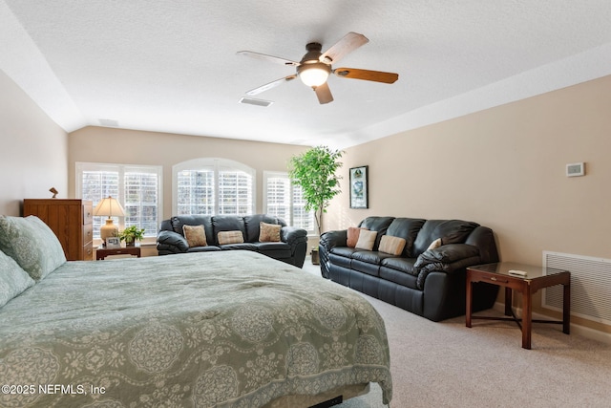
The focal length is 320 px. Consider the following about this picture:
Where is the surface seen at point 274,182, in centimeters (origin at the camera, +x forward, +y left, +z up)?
(723, 70, 47)

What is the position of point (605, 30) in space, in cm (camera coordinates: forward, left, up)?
(261, -242, 140)

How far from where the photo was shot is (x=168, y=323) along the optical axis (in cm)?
141

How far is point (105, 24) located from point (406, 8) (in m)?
2.29

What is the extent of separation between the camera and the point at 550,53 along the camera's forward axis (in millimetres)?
3008

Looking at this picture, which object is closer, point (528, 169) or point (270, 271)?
point (270, 271)

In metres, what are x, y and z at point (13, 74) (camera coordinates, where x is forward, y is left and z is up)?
(3.05, 2.76, 1.23)

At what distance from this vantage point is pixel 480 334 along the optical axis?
10.3 feet

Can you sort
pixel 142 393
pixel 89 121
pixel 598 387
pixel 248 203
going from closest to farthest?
pixel 142 393, pixel 598 387, pixel 89 121, pixel 248 203

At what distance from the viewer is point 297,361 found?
5.14 ft

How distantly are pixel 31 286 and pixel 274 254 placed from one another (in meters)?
4.08

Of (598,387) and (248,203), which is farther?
(248,203)

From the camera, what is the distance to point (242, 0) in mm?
2229

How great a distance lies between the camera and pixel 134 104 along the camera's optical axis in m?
4.47

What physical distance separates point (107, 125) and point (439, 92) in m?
5.37

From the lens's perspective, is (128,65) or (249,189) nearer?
(128,65)

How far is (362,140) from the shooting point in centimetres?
625

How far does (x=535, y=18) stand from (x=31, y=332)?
3.59 metres

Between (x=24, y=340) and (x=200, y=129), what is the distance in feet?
16.9

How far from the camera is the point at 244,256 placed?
10.0 ft

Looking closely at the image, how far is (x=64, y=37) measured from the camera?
8.83 feet

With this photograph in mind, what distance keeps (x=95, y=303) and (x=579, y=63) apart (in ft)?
14.3

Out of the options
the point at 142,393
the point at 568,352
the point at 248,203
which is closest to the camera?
the point at 142,393
